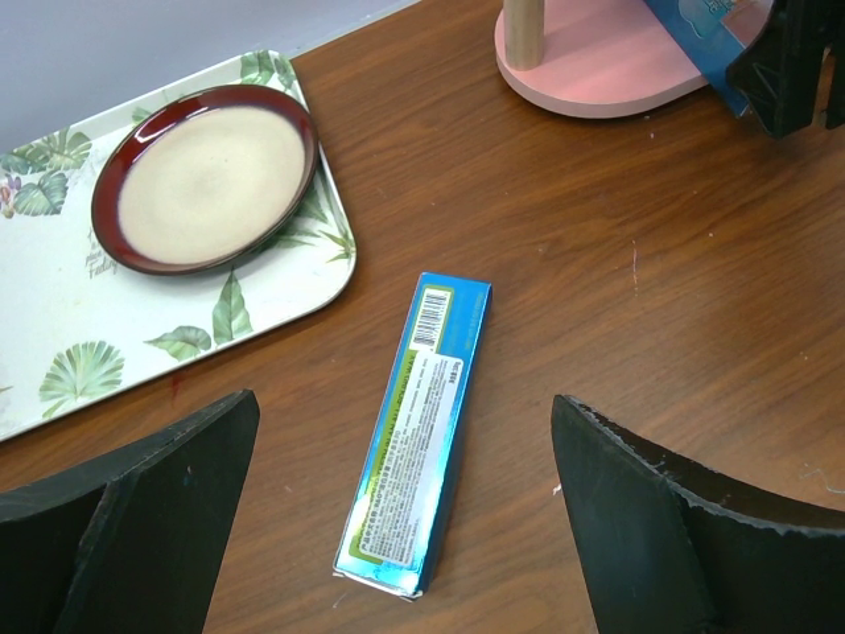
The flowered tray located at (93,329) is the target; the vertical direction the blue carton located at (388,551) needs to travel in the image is up.
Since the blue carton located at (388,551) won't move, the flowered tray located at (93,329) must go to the right in the image to meet it.
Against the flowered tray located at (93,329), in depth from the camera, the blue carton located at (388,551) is closer.
